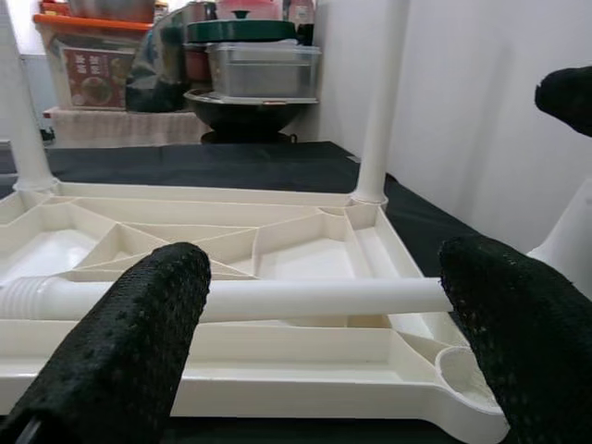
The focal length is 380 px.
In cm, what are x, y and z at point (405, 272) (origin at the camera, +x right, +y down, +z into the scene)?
(10.2, 5.0, 36.5)

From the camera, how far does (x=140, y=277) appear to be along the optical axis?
76 millimetres

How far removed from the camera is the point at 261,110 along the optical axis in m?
0.90

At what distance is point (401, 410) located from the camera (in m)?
0.22

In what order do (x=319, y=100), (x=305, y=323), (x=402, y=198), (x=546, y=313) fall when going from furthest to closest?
1. (x=319, y=100)
2. (x=402, y=198)
3. (x=305, y=323)
4. (x=546, y=313)

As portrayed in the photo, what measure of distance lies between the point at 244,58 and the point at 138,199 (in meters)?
0.54

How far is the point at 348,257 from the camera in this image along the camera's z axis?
0.41 metres

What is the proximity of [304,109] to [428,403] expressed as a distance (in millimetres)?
886

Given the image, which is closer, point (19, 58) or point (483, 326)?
point (483, 326)

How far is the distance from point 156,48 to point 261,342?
42.55 inches

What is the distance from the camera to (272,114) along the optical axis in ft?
2.99

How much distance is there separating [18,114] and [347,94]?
596mm

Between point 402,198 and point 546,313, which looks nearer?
point 546,313

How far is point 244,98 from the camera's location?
2.906 ft

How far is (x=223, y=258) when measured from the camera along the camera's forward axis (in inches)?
14.84

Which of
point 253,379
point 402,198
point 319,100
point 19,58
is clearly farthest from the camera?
point 319,100

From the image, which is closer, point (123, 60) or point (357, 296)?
point (357, 296)

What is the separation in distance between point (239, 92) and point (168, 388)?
0.90m

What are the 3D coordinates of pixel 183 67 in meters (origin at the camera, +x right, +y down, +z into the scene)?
(-0.358, -0.469, 1.147)

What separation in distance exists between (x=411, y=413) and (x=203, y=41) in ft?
3.09

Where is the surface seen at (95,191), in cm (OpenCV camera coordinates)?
(-26.3, -3.7, 48.1)

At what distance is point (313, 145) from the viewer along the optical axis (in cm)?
87.9

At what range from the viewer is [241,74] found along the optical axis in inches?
34.65
